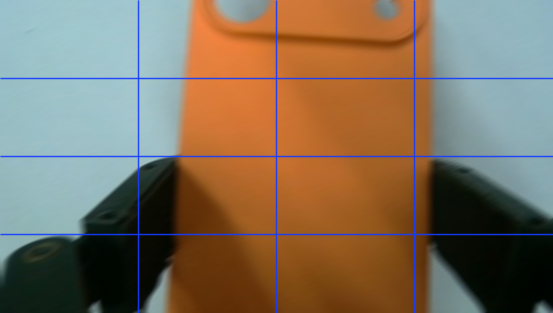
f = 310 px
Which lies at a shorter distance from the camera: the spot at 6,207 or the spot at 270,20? The spot at 270,20.
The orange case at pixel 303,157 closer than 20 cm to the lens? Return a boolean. True
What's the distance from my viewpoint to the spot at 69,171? 13.6 cm.
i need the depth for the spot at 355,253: 7.9 cm.
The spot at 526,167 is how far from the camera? 13.3 cm.
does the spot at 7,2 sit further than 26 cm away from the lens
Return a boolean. False
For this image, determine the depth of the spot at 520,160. 13.3 cm.
